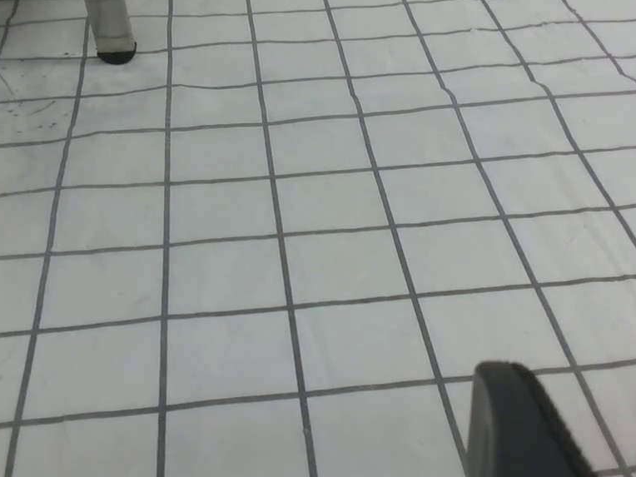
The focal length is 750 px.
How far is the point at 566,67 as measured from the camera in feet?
1.435

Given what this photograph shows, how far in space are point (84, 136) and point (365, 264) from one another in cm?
16.7

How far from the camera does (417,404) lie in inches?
10.60

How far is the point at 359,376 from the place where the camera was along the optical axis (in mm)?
278

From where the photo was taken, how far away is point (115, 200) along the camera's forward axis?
34.9 cm

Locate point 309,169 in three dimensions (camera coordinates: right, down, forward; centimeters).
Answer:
(-0.4, -3.4, 36.6)

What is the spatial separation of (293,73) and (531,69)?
0.135 meters

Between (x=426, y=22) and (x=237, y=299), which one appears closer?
(x=237, y=299)

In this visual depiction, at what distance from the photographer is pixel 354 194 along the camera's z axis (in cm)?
35.3

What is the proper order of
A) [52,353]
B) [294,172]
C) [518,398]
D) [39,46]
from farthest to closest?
[39,46] > [294,172] > [52,353] > [518,398]

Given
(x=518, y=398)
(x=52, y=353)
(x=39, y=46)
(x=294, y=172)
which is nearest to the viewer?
(x=518, y=398)

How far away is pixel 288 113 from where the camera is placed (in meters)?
0.401

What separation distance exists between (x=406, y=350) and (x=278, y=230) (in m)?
0.084

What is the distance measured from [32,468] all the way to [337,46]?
11.77 inches

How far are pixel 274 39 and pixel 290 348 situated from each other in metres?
0.236

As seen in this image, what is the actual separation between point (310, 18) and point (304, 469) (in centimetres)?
31.2

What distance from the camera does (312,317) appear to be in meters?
0.298

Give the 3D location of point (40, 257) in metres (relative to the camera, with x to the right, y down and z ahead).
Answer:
(-0.120, 0.008, 0.322)

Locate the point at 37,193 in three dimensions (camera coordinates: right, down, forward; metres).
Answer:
(-0.133, -0.021, 0.352)

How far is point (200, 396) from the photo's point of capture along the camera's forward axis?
0.889ft

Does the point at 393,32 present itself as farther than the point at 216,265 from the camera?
Yes

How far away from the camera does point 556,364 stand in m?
0.284
